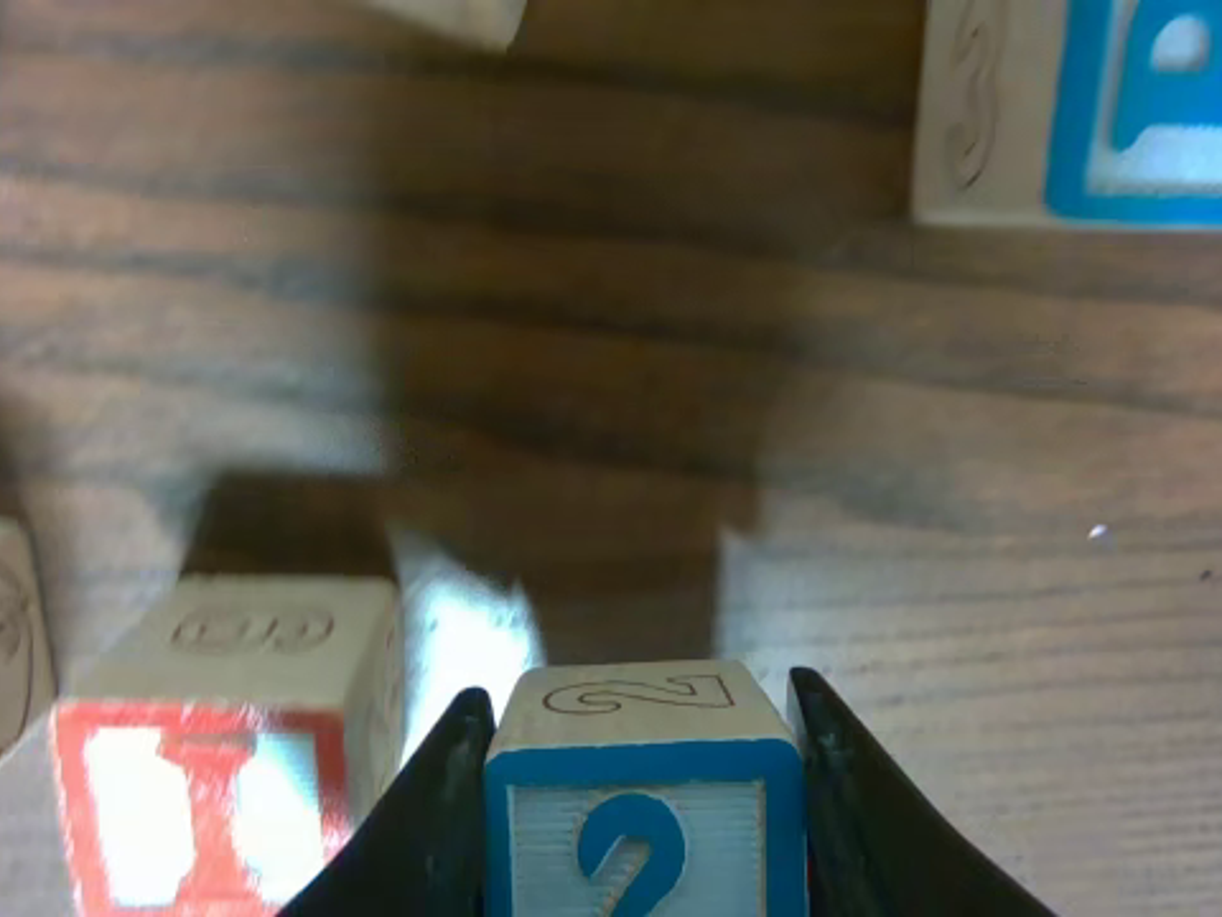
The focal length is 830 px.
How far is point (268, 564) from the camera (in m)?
0.111
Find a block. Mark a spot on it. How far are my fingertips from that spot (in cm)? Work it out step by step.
Where the fingertips would meet: at (618, 758), depth ≈ 9.5 cm
Block: at (642, 778), depth ≈ 7.6 cm
Forward = object depth - fingertip depth = 7.6 - 9.5 = -1.9 cm
Right of the fingertips ≈ 0.2 cm
Down from the fingertips ≈ -0.5 cm
Total distance = √(forward² + right² + down²) = √((-1.9)² + 0.2² + (-0.5)²) = 2.0 cm
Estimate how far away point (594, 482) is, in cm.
11.1
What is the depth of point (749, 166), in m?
0.102
